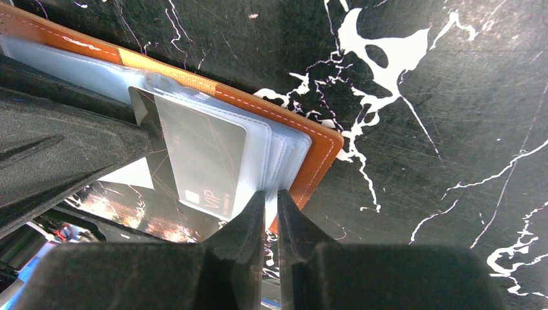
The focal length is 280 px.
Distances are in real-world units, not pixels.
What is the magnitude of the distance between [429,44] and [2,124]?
0.459 ft

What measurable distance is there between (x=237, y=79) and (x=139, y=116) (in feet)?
0.176

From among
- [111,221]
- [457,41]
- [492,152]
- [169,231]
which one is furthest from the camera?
[111,221]

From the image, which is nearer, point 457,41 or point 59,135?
point 457,41

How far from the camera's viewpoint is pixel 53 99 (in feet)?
0.387

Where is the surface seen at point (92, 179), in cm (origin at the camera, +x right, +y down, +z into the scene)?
(-8.0, 0.9, 12.2)

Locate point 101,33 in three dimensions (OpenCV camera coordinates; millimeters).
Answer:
(-73, -53, 118)

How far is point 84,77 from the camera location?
122 millimetres

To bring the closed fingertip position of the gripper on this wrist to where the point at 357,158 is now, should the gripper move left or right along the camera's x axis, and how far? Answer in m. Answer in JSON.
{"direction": "right", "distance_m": 0.039}

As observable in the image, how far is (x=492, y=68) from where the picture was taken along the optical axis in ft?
0.274

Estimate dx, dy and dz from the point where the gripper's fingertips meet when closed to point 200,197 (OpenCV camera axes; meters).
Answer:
(-0.044, 0.006, 0.023)

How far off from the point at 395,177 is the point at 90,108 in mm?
142

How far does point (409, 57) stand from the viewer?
0.290 feet

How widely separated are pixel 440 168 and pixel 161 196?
0.607 ft

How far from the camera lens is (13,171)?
10.1cm

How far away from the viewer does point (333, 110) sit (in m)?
0.112

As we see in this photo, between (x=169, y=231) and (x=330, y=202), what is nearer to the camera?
(x=330, y=202)

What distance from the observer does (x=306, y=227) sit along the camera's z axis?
92 millimetres

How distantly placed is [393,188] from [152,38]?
0.125 meters

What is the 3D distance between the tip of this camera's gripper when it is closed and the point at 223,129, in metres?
0.046

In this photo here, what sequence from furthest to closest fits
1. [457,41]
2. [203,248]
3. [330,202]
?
[330,202] > [457,41] > [203,248]

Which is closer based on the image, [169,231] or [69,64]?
[69,64]

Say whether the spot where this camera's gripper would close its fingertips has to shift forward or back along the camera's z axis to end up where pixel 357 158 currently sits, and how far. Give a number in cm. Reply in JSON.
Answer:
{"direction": "back", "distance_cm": 2.3}

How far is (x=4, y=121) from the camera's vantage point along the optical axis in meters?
0.092

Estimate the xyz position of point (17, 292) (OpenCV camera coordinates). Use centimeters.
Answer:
(-29.5, 15.4, 31.9)

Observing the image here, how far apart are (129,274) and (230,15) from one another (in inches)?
3.52

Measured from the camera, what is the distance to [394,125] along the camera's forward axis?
0.356ft
